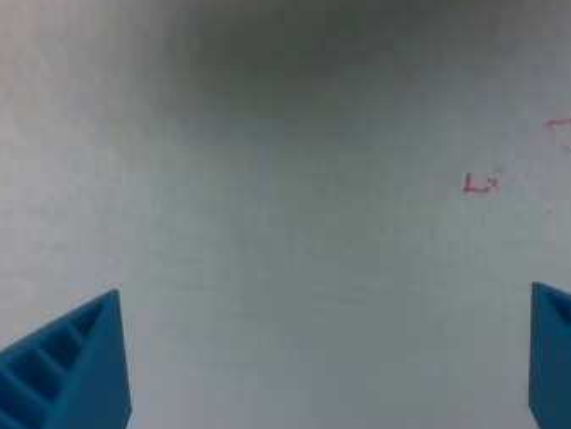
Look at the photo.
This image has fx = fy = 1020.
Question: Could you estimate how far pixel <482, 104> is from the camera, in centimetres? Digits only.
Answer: 33.3

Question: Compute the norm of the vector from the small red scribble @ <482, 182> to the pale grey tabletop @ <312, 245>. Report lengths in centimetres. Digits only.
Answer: 6.1

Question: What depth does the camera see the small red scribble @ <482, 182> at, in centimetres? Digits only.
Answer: 34.3

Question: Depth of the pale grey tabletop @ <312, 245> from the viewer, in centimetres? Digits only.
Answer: 35.1

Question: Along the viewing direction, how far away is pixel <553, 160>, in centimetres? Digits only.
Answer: 34.0

